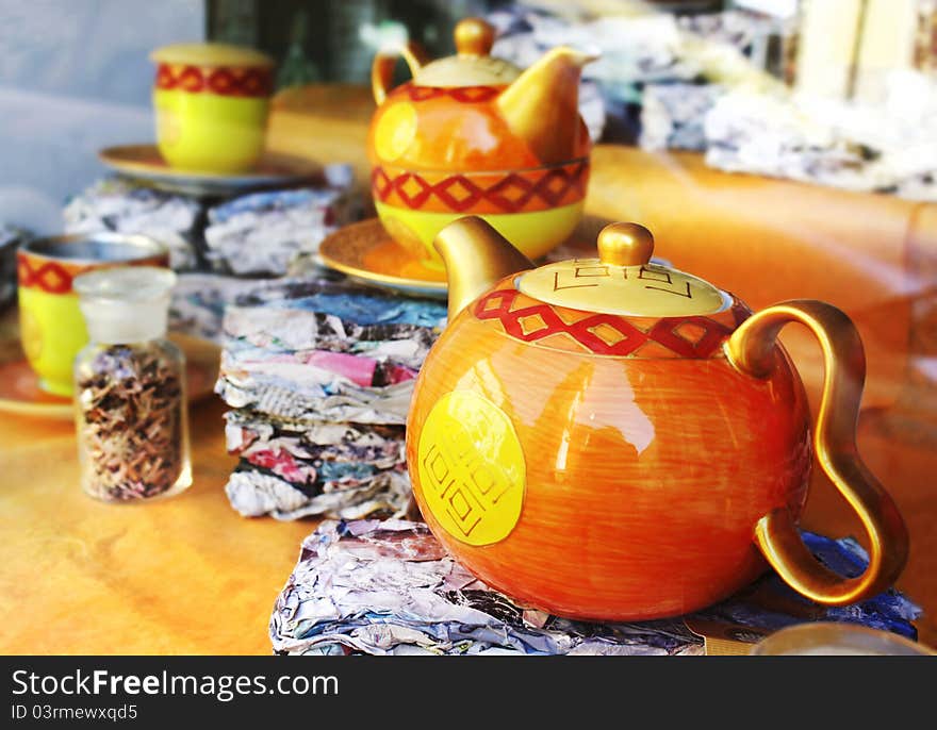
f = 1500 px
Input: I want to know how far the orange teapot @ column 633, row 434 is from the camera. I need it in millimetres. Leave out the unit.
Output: 493
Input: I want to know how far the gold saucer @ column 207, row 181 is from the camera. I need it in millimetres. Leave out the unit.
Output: 953
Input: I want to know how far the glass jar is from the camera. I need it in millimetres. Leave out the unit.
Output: 684
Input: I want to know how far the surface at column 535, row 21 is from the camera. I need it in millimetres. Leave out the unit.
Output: 1086
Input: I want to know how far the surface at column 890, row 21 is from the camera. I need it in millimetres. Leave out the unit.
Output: 929
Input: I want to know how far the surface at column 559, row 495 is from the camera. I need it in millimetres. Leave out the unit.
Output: 499
